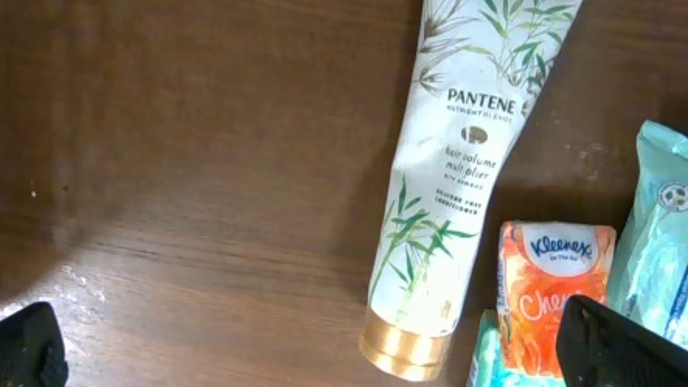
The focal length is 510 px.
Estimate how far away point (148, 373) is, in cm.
33.9
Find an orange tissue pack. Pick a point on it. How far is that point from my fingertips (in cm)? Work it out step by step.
Where the fingertips would meet: at (308, 327), depth: about 9.5 cm
Orange tissue pack: at (555, 255), depth: about 25.0 cm
Forward = object depth - fingertip depth = 25.0 - 9.5 = 15.5 cm
Right of the fingertips: about 12.1 cm
Down from the fingertips: about 1.9 cm
Straight-line distance = sqrt(forward^2 + right^2 + down^2) = sqrt(15.5^2 + 12.1^2 + 1.9^2) = 19.8 cm
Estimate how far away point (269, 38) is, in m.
0.27
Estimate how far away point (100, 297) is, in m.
0.33
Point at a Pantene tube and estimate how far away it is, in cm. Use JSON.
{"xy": [500, 5], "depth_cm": 23.4}
